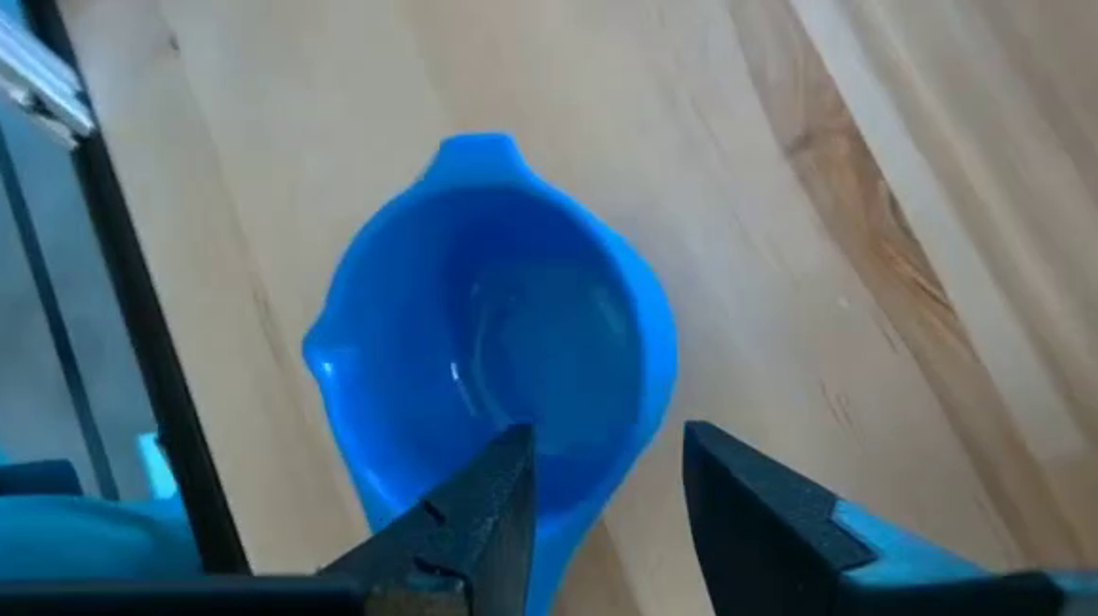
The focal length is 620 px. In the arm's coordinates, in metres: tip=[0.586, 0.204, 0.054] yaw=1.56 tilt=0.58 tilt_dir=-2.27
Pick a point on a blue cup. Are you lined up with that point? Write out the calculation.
Blue cup: pixel (493, 327)
Where the gripper would land: (624, 444)
Gap right in the image ≈ -0.050 m
Gap up in the image ≈ 0.021 m
Image right, in the arm's axes = (cos(yaw), sin(yaw)) = (cos(1.56), sin(1.56)) = (0.011, 1.000)
Image up, in the arm's axes = (-sin(yaw), cos(yaw)) = (-1.000, 0.011)
Move = gap right × image right + gap up × image up = -0.050 × (0.011, 1.000) + 0.021 × (-1.000, 0.011) = (-0.022, -0.050) m
New position = tip + move = (0.586, 0.204) + (-0.022, -0.050) = (0.564, 0.154) m
Distance to move = √((-0.022)² + (-0.050)²) = 0.055 m
Lined up (within 0.02 m)? 0.055 ≥ 0.02, so no
